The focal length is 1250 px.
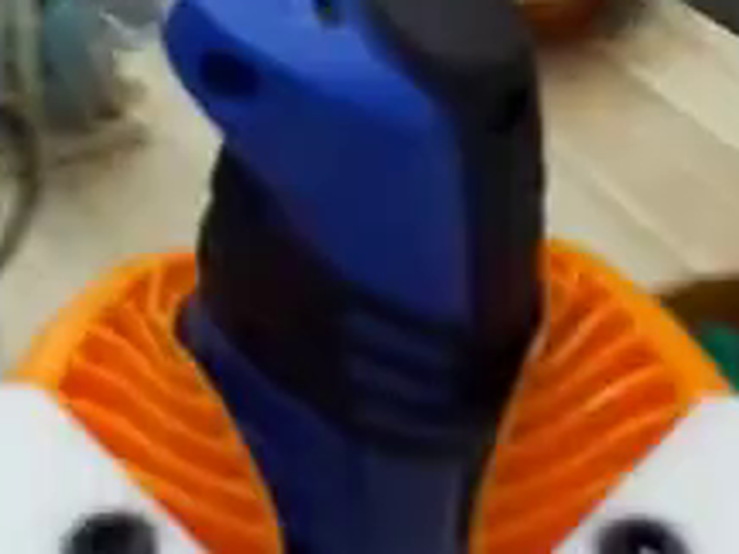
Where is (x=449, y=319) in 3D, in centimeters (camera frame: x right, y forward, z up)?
(1.0, 16.5, -0.6)

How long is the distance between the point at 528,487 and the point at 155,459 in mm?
41

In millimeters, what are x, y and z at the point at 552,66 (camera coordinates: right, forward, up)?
(144, 985, 167)

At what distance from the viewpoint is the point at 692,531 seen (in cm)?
12.6

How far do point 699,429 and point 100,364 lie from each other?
7.1cm

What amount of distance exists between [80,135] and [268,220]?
833mm

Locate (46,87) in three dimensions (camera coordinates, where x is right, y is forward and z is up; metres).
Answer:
(-0.249, 0.953, 0.146)

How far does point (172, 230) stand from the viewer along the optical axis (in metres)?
0.849

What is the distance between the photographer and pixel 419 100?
15.3 centimetres

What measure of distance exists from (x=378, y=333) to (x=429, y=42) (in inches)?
1.53

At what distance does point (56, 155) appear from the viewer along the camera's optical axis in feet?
3.101

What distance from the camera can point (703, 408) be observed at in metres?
0.144

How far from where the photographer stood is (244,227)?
0.551 feet

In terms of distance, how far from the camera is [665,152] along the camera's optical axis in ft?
2.850

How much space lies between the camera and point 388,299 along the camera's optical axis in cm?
16.4

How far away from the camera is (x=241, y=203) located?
168 mm
